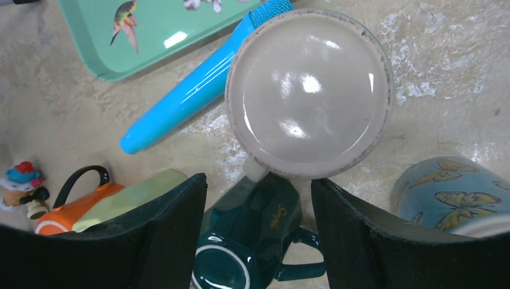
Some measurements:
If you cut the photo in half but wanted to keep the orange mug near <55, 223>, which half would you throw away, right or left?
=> right
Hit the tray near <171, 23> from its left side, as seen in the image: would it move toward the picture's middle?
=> yes
